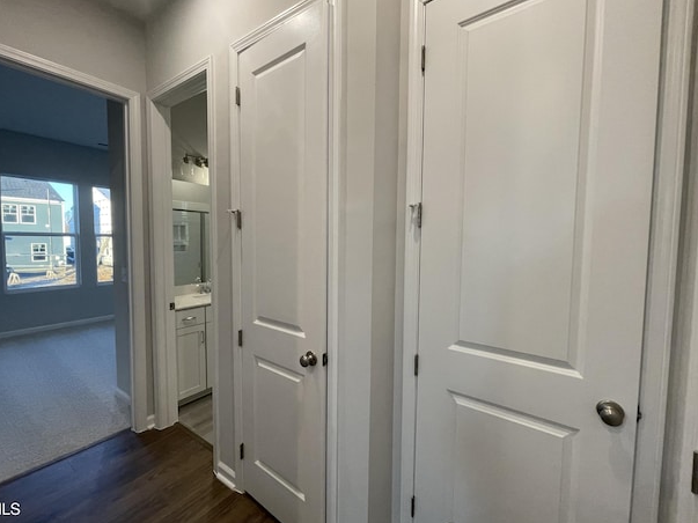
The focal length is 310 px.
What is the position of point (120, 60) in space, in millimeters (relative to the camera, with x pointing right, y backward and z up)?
(-1528, -2046, 1348)

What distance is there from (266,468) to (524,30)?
2.12m

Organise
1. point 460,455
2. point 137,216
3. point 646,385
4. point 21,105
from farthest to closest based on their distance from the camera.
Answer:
point 21,105 → point 137,216 → point 460,455 → point 646,385

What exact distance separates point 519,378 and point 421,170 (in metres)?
0.81

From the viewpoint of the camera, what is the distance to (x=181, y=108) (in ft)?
9.63

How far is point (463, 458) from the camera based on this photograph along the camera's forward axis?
1.16 m

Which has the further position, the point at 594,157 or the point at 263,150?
the point at 263,150

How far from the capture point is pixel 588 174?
0.89 meters

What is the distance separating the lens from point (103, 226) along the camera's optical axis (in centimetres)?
535

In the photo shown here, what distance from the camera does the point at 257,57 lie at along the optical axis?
4.82 feet

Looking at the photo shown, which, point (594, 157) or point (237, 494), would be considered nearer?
point (594, 157)

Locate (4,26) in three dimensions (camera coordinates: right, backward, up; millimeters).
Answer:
(-1823, -1610, 1246)

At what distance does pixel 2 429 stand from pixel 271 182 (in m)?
2.73

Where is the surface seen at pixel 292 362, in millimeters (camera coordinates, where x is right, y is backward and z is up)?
(-260, -1422, -462)

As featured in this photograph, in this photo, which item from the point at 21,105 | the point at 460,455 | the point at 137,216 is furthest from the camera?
the point at 21,105

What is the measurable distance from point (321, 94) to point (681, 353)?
55.5 inches

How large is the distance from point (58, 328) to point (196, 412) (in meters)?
4.02

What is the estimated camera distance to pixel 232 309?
5.54 feet

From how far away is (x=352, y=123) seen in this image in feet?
3.90

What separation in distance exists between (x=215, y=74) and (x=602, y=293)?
79.4 inches

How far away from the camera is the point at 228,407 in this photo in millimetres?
1760

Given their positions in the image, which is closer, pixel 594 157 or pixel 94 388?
pixel 594 157

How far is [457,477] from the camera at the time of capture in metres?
1.18
